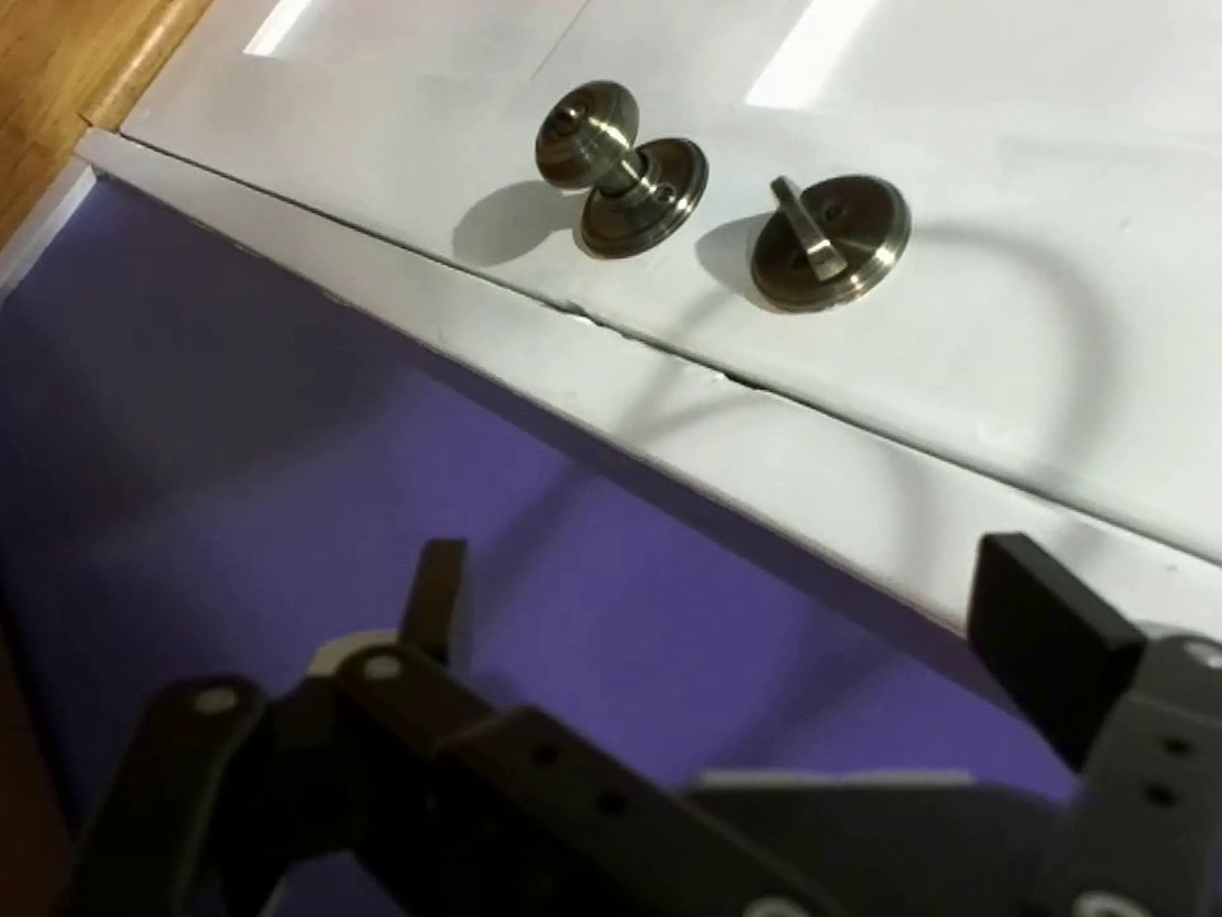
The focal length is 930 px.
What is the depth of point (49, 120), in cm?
101.0
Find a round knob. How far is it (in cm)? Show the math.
Position in the image: (592, 122)
Edge pixels: (586, 84), (586, 187)
Size in the image = 187 − 84 = 103 px
Actual size ≈ 4.3 cm
Distance = focal length × actual size ÷ size in the image = 930 × 4.3 ÷ 103 = 38.8 cm
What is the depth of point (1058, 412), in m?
0.277
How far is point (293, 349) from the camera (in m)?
0.575
